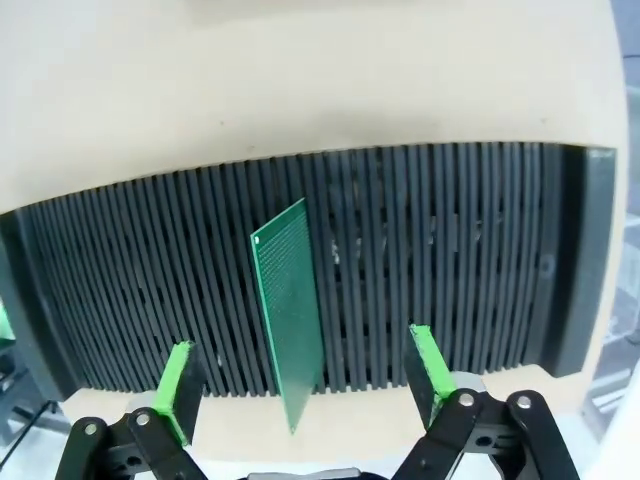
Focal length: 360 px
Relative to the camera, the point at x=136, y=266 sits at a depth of 0.237 m.
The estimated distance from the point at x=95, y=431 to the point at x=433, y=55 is 0.258 m.
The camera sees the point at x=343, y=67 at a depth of 0.212 m.
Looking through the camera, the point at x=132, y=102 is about 0.219 m away.
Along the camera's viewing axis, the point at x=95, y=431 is 0.076 m out.
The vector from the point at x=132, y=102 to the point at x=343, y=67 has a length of 0.150 m.
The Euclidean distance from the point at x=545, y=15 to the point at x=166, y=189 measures 0.298 m.
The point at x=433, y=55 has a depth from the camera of 0.206 m.
